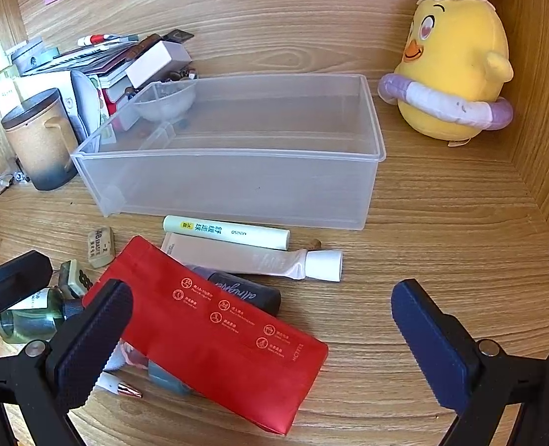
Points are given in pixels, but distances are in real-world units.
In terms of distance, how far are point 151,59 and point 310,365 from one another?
0.399 metres

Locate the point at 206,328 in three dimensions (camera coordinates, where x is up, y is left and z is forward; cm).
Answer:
(-5.4, 3.4, 14.7)

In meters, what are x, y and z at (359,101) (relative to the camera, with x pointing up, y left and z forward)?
(0.131, -0.094, 0.305)

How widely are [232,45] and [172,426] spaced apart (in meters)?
0.452

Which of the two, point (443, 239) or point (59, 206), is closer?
point (443, 239)

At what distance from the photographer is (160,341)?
138mm

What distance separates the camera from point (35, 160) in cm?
28.9

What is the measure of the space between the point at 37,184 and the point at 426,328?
0.436 m

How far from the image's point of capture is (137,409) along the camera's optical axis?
15.2cm

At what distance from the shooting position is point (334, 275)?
199mm

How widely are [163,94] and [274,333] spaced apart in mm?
323

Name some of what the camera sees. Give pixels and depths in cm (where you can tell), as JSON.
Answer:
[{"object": "clear plastic bin", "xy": [238, 186]}, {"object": "yellow chick plush", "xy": [453, 67], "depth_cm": 23.0}, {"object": "red pouch", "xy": [213, 339], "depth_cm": 14.4}, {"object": "pale yellow tube", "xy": [225, 231], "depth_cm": 23.8}]

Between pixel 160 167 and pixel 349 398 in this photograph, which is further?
pixel 160 167

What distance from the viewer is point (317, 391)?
0.158 m

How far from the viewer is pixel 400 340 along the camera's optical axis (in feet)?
0.570

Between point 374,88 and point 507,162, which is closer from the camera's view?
point 507,162

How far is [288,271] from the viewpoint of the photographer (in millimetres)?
204

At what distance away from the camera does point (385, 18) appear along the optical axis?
327 mm
